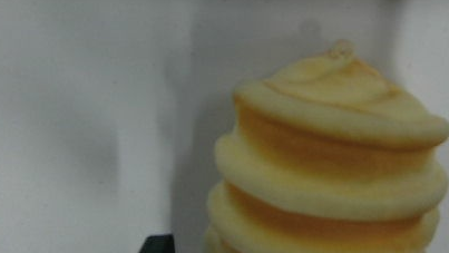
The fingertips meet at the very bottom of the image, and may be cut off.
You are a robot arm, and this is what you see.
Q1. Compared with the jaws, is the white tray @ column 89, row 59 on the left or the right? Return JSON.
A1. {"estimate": "left"}

